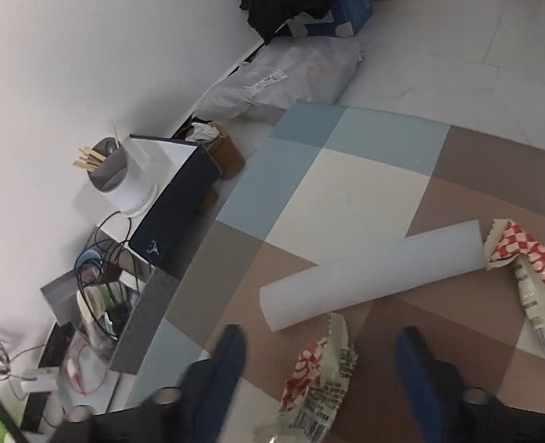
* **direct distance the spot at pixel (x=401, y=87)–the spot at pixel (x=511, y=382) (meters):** 0.848
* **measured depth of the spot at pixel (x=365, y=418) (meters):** 0.104
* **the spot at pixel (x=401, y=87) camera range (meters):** 0.772
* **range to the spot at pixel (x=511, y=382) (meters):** 0.085
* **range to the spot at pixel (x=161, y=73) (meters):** 0.826
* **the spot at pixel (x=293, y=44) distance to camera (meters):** 0.861
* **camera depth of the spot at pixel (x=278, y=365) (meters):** 0.129
